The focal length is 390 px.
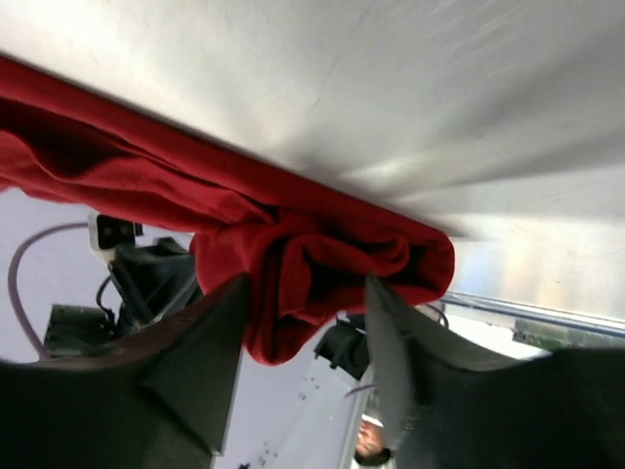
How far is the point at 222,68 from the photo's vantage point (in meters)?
0.079

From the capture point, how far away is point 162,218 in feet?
0.576

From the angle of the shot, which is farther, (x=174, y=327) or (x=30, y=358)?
(x=30, y=358)

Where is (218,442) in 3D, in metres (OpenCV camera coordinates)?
(-0.029, 0.060, 0.109)

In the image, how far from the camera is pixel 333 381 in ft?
1.930

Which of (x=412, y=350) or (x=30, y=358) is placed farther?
(x=30, y=358)

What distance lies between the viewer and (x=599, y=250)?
0.429 ft

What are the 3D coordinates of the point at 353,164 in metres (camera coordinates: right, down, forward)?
(0.010, -0.020, 0.115)

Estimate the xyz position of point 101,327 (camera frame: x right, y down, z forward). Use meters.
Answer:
(-0.239, 0.103, 0.415)

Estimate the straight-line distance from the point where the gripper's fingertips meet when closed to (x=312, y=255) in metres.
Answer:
0.010

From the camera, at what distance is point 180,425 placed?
0.265 feet

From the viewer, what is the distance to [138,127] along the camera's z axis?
122 millimetres

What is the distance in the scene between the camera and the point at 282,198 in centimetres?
14.1

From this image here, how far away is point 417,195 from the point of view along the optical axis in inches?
5.05

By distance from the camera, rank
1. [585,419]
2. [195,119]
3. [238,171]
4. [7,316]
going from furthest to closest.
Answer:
[7,316]
[238,171]
[195,119]
[585,419]

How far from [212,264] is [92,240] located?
0.325m

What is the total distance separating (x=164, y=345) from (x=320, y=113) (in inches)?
2.37

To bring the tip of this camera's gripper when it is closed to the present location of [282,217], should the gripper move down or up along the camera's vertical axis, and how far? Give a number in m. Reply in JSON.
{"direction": "up", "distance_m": 0.024}

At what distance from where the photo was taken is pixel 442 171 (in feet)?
0.331

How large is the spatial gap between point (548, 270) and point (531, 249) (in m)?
0.039

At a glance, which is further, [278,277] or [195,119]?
[278,277]

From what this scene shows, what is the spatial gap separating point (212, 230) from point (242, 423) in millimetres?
778

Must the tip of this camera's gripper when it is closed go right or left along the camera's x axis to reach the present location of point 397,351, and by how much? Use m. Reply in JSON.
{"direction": "right", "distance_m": 0.024}

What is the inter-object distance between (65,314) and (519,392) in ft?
1.551

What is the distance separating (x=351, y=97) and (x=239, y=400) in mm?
863

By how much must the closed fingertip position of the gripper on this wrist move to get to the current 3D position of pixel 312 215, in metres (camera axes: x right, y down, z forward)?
(0.002, -0.025, 0.002)

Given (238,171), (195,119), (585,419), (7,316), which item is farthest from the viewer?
(7,316)
